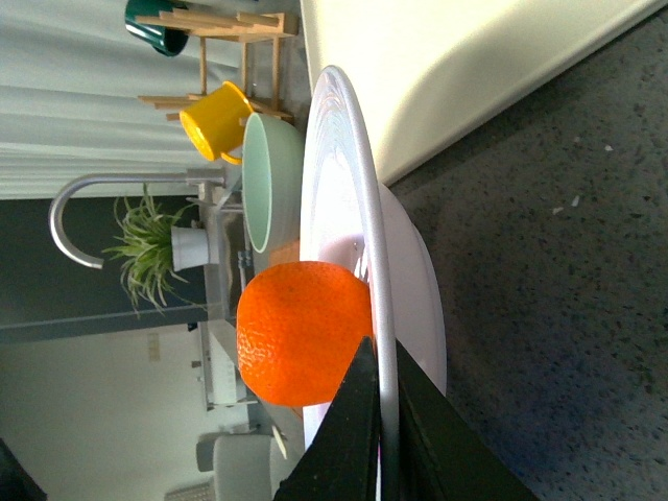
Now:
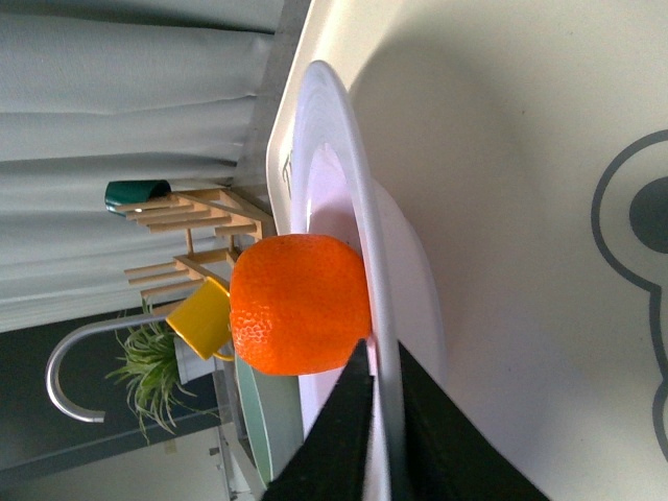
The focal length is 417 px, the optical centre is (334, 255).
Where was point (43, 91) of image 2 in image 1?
out of view
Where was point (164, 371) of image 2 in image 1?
[159, 253]
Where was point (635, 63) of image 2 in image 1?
out of view
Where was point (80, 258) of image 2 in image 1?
[91, 101]
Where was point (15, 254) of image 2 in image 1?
[28, 73]
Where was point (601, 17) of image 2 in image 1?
out of view
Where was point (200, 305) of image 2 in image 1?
[217, 101]
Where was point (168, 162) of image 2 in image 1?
out of view
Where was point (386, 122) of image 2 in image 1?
out of view
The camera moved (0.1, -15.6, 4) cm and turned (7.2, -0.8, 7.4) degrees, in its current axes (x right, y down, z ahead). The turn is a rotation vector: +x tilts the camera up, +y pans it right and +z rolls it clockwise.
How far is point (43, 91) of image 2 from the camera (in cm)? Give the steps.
In image 1: out of view, so can't triangulate
Depth by eye ≈ 31.8 cm
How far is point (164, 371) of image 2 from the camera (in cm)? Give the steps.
In image 1: (159, 253)
Lens distortion: small
With the camera's turn undone = (159, 253) rotated by (-7.2, 0.8, -7.4) degrees = (169, 328)
Parallax in y = 328 - 371 = -43 px
Pixels from centre = 328 - 255 = 73 px
Depth = (focal length * move down - pixels from centre * move ahead) / parallax = (417 * (-15.6) - 73 * 4) / (-43) = (-6505.2 - 292) / (-43) = -6797.2 / (-43) = 158.1 cm
